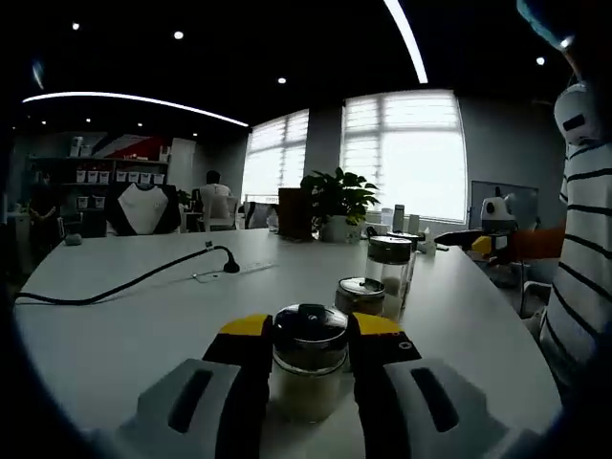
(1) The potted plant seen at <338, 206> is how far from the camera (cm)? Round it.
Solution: 96 centimetres from the camera.
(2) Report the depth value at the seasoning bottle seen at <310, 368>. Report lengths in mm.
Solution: The depth is 91 millimetres.
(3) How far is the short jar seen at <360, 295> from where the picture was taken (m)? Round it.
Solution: The depth is 0.15 metres.
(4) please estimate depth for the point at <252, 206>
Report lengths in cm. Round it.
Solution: 201 centimetres or so.
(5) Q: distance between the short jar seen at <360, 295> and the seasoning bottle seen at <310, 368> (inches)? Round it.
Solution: Roughly 3 inches in a straight line.
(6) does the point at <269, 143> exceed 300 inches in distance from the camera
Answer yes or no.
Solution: No.
